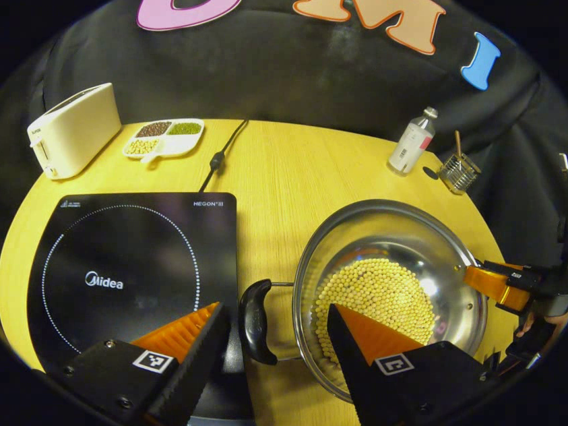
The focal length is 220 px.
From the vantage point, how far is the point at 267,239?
0.860 ft

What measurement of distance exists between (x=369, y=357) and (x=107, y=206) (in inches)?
10.80

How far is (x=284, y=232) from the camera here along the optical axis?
273 mm

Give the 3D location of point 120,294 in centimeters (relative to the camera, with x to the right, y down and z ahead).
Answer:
(-13.6, 7.5, 12.9)

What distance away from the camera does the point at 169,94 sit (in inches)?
14.75

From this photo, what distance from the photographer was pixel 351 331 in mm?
101

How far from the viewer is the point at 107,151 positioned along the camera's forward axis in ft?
1.05

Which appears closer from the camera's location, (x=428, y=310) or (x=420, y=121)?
(x=428, y=310)

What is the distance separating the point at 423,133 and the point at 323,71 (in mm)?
255

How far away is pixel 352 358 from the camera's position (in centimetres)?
7.9

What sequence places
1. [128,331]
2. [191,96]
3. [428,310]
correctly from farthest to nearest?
[191,96]
[428,310]
[128,331]

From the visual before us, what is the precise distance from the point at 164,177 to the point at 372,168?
0.39 metres

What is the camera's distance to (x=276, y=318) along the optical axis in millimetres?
198

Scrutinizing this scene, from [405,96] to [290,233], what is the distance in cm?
48.5

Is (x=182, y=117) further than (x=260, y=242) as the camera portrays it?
Yes

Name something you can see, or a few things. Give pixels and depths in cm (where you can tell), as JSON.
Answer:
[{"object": "wire holder", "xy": [459, 172]}, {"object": "clear bottle", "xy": [412, 149]}, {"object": "pale beans", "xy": [376, 296], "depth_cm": 21.5}, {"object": "cooktop", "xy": [131, 269], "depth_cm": 14.6}, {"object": "white toaster", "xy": [73, 128]}, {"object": "yellow table", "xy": [279, 168], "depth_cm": 35.5}]

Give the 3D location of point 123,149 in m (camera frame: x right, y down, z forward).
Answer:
(-0.300, -0.139, 0.307)

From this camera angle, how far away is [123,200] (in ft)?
0.63
